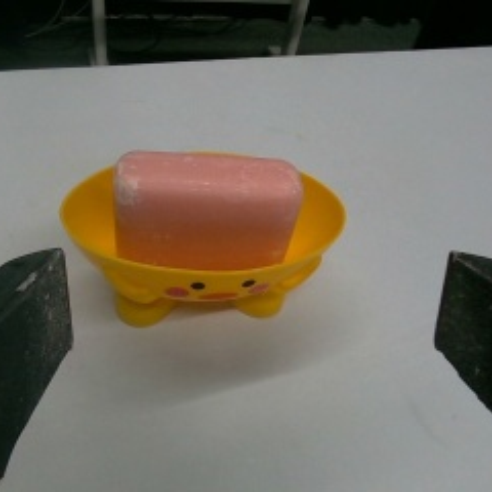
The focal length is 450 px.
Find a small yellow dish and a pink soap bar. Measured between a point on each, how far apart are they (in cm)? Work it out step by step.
Small yellow dish: at (152, 288), depth ≈ 18.3 cm
Pink soap bar: at (206, 206), depth ≈ 17.6 cm
Offset in the image plane ≈ 4.0 cm
Depth offset = 18.3 - 17.6 = 0.7 cm
Total distance = √(offset in the image plane² + depth offset²) = √(4.0² + 0.7²) = 4.1 cm
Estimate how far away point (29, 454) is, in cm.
17.5
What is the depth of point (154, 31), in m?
1.887
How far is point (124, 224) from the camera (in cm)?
17.9
